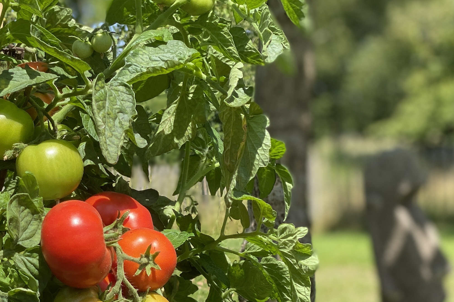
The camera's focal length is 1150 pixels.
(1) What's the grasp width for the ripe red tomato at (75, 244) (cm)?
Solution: 5.2 cm.
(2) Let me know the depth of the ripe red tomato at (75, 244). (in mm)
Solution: 953 mm.
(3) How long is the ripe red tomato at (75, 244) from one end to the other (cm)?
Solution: 7.5 cm.
